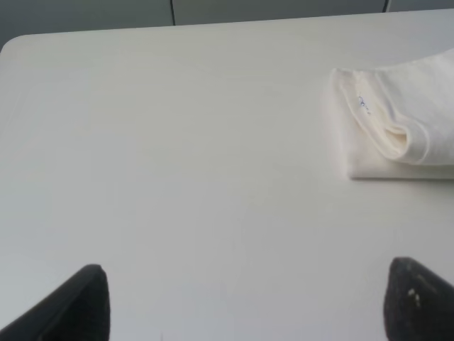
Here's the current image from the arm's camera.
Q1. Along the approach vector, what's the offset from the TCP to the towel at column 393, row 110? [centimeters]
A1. 36.1cm

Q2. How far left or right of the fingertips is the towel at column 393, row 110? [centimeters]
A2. 17.7cm right

